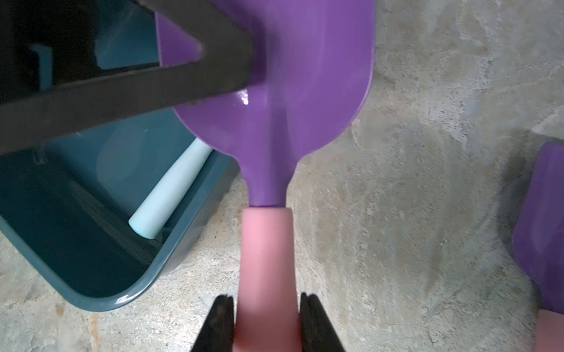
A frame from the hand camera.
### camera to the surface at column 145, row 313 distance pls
9.0 inches

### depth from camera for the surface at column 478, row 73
9.0 inches

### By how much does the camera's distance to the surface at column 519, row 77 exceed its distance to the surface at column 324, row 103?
5.0 inches

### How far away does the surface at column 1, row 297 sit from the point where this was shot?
9.9 inches

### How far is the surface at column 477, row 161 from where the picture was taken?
8.5 inches

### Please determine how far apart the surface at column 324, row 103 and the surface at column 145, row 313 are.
9.0 inches

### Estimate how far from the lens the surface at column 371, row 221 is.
8.6 inches

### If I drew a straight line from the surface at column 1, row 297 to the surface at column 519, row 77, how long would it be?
19.7 inches

